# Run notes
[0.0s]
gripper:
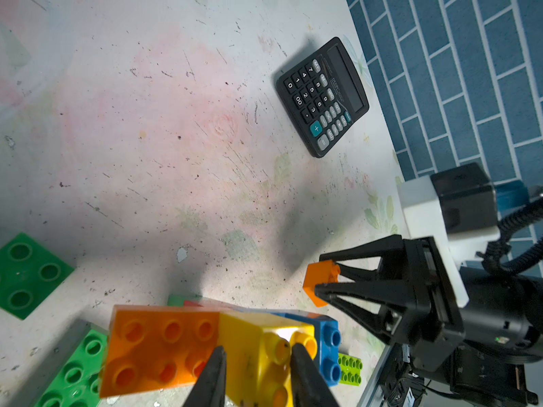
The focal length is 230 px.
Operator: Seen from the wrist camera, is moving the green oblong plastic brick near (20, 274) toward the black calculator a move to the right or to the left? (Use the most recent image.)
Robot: right
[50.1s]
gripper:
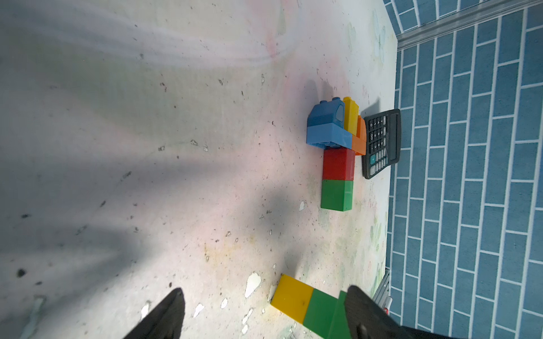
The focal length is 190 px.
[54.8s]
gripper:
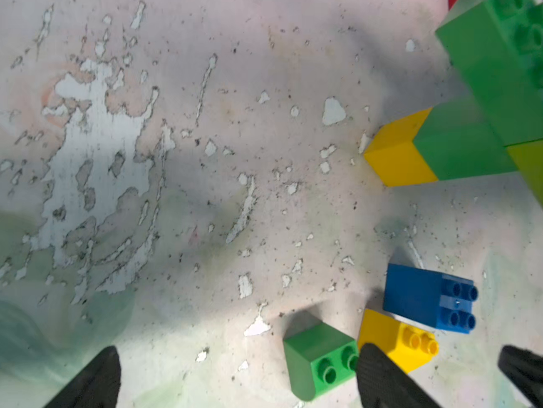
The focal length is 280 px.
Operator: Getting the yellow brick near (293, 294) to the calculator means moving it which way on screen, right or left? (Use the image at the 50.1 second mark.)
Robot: right
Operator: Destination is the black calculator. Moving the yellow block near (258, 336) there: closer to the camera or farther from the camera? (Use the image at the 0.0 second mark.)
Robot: farther
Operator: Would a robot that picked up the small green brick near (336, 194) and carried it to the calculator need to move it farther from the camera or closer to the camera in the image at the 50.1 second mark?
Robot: farther
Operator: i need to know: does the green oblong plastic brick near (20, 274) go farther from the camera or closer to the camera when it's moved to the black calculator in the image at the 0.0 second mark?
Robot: farther
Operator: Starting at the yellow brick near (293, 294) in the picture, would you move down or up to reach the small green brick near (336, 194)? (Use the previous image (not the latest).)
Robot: up
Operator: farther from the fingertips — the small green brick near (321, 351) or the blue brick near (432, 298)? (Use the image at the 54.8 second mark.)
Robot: the blue brick
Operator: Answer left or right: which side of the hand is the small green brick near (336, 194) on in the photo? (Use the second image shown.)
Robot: right
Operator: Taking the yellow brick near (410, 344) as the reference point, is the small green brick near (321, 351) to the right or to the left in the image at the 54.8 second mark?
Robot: left
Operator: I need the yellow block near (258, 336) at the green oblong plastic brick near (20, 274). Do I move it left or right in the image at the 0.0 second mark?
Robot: left
